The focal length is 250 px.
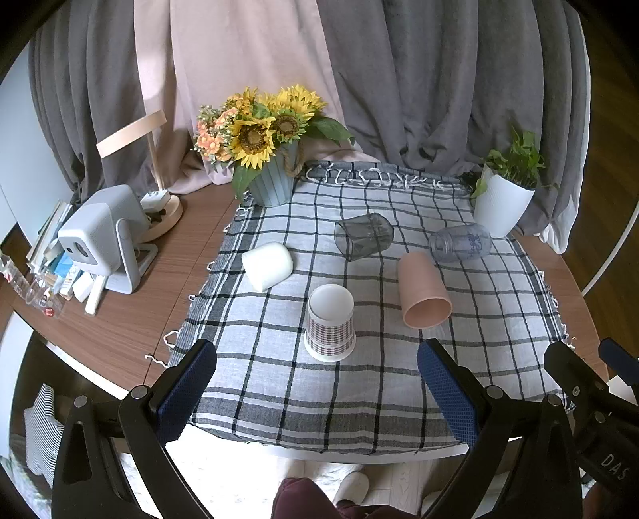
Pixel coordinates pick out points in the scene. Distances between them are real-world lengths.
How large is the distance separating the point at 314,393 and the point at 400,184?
0.559 metres

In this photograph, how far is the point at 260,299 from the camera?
15.50 inches

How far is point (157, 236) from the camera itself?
20.35 inches

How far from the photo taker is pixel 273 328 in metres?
0.358

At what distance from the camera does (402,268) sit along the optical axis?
0.374 m

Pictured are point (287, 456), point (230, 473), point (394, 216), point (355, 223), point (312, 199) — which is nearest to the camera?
point (287, 456)

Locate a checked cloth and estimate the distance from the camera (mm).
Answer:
(360,383), 298 mm

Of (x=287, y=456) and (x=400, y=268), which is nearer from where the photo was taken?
(x=287, y=456)

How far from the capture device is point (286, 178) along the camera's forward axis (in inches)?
20.53

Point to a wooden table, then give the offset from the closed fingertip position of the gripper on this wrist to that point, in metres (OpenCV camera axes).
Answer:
(132, 319), offset (-0.355, 0.059, 0.237)

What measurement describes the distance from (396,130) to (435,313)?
0.449 m

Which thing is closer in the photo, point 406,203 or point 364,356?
point 364,356

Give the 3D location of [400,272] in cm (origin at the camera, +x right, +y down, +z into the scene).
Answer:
(13.3, 0.1, 37.6)

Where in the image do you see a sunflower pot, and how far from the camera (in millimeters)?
[274, 182], 513 millimeters

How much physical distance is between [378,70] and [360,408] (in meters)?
0.631

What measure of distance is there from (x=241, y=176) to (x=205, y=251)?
0.573 ft

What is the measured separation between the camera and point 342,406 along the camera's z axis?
0.912 ft

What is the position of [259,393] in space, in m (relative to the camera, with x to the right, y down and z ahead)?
(-0.076, 0.162, 0.291)

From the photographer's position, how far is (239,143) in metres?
0.381

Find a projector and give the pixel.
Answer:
[102, 236]

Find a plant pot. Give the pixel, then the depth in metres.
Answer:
(501, 204), 0.424 metres

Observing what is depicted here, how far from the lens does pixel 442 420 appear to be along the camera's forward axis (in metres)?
0.249
